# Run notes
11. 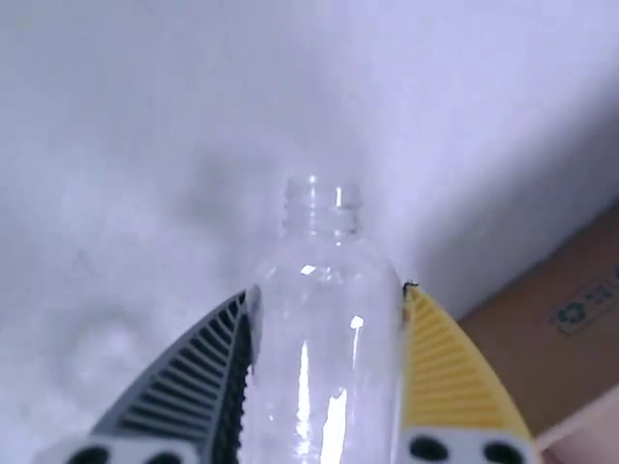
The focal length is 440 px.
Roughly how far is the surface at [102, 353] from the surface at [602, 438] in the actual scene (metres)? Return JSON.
{"value_m": 0.192}

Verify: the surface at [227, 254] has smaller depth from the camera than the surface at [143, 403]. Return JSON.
{"value": false}

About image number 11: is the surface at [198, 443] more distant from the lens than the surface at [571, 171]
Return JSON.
{"value": false}

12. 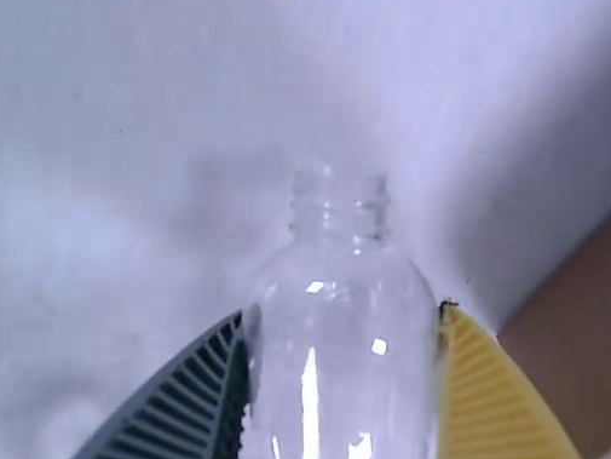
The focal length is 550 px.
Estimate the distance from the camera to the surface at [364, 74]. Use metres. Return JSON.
{"value_m": 0.125}

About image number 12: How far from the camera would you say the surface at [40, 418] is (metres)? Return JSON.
{"value_m": 0.146}

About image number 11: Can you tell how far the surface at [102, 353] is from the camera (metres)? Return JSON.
{"value_m": 0.145}

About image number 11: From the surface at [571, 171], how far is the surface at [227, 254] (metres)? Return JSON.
{"value_m": 0.113}

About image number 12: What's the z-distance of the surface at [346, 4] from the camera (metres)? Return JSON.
{"value_m": 0.121}

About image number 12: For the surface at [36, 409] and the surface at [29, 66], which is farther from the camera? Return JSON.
{"value": "surface at [36, 409]"}

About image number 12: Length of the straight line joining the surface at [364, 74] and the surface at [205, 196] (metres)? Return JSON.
{"value_m": 0.047}

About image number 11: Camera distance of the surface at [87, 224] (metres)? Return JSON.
{"value_m": 0.132}

